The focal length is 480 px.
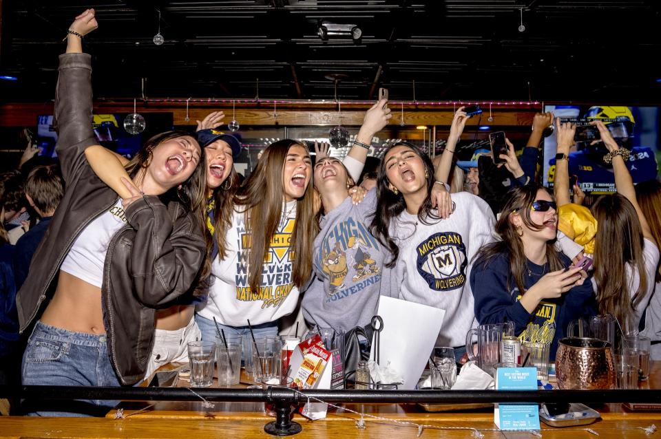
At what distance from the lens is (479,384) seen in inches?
72.2

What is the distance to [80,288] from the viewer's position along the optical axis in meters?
2.04

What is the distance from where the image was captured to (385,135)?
799cm

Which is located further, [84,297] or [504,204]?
[504,204]

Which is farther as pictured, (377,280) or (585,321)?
(377,280)

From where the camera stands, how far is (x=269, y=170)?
2754 mm

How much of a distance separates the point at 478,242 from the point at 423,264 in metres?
0.39

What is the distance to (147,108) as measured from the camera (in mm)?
6598

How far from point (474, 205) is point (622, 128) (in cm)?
454

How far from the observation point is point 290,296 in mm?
2719

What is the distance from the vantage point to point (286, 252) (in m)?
2.69

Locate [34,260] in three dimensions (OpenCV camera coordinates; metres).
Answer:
(-1.29, 0.18, 2.07)

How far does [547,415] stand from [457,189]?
8.74 ft

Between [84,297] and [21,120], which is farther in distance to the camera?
[21,120]

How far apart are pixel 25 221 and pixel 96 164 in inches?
116

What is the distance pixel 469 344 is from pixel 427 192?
112 cm

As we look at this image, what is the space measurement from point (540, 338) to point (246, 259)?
1.66 meters

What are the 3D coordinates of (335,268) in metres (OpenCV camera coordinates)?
(0.03, 0.28, 2.70)

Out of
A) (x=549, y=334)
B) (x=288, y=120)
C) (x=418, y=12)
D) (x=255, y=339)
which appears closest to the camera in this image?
(x=255, y=339)

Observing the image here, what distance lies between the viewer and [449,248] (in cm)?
273

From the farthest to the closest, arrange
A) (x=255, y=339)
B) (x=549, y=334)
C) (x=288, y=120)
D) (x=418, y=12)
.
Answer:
1. (x=288, y=120)
2. (x=418, y=12)
3. (x=549, y=334)
4. (x=255, y=339)

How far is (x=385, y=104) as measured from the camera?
318cm

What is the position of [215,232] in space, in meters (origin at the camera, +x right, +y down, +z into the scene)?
(-0.65, 0.07, 2.67)
